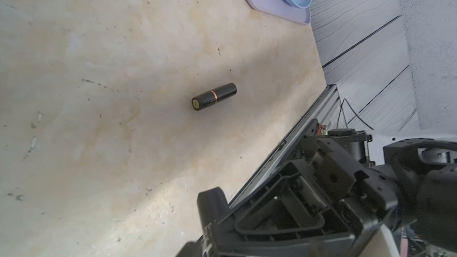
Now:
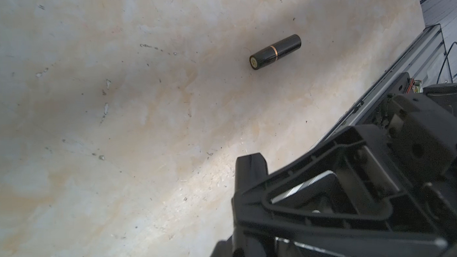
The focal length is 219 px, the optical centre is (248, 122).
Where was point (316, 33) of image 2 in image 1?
[248, 83]
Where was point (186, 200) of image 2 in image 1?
[119, 241]
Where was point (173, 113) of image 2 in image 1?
[112, 149]
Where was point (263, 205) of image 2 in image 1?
moved
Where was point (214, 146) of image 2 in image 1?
[154, 182]
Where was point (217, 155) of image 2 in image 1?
[156, 191]
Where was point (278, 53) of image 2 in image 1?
[217, 97]
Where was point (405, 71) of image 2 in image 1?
[315, 118]
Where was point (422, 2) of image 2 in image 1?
[323, 67]
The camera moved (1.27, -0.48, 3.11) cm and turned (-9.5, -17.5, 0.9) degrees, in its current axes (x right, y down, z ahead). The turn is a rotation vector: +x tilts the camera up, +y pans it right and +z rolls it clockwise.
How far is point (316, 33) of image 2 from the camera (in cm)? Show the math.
Same point in image 1: (248, 83)
Lens distortion: small, but non-square pixels can throw off triangulation
Estimated depth ≈ 33.6 cm
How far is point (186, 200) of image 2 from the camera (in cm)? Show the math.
Same point in image 1: (119, 241)
Lens distortion: small, but non-square pixels can throw off triangulation
Estimated depth ≈ 24.1 cm
